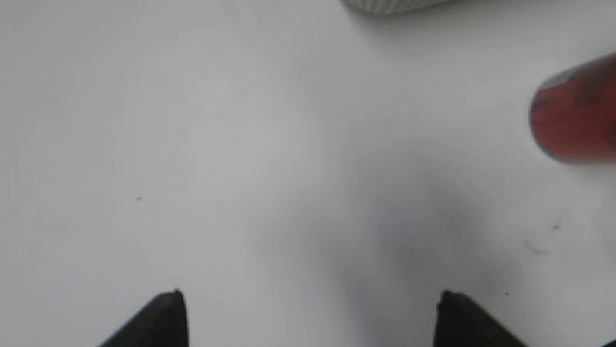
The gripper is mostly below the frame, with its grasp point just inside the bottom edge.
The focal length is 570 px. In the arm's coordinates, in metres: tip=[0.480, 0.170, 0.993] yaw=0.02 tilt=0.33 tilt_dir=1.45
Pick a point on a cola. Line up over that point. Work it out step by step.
Cola: pixel (604, 117)
Spot straight below the gripper: (284, 219)
Error right in the image ≈ 0.138 m
Error up in the image ≈ 0.056 m
Image right, in the arm's axes = (cos(yaw), sin(yaw)) = (cos(0.02), sin(0.02)) = (1.000, 0.020)
Image up, in the arm's axes = (-sin(yaw), cos(yaw)) = (-0.020, 1.000)
Move = error right × image right + error up × image up = 0.138 × (1.000, 0.020) + 0.056 × (-0.020, 1.000) = (0.137, 0.059) m
Target = tip + move = (0.480, 0.170) + (0.137, 0.059) = (0.617, 0.229) m
Length of the move = √(0.137² + 0.059²) = 0.149 m
Lined up before the move (within 0.02 m)? 0.149 ≥ 0.02, so no
